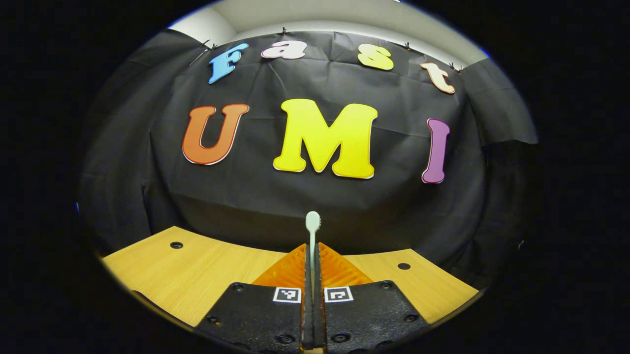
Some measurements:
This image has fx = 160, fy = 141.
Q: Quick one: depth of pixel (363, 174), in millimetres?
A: Roughly 516 mm.
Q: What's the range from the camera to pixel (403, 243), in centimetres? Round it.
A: 54 cm, roughly.
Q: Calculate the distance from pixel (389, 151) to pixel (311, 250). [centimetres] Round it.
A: Just about 52 cm.
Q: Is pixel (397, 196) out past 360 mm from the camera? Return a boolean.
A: true
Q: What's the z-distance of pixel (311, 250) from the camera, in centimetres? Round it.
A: Approximately 13 cm.
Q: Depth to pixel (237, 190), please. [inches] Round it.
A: About 19 in from the camera.
